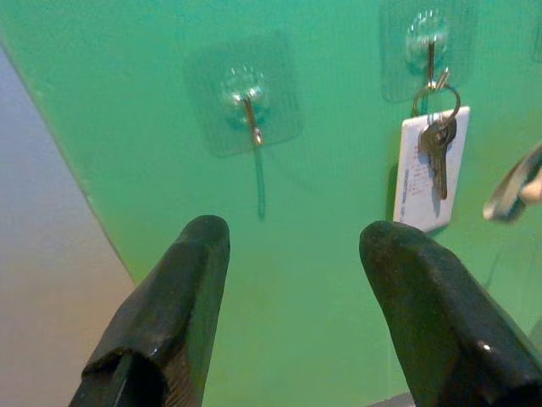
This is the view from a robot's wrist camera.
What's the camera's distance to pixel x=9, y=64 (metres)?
0.149 meters, roughly.
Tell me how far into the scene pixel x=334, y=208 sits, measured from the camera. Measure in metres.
Its depth is about 0.223 meters.
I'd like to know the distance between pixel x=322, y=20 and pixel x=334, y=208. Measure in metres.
Best guess: 0.109 meters.
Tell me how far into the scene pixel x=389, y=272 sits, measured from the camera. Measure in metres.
0.086 meters, roughly.
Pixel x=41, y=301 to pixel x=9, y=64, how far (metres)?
0.149 meters
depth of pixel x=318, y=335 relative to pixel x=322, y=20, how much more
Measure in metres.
Around 0.124 meters deeper.
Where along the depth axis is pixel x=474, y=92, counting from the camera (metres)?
The camera is 0.200 meters from pixel x=474, y=92.
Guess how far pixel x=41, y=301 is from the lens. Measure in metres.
Close to 0.223 meters.
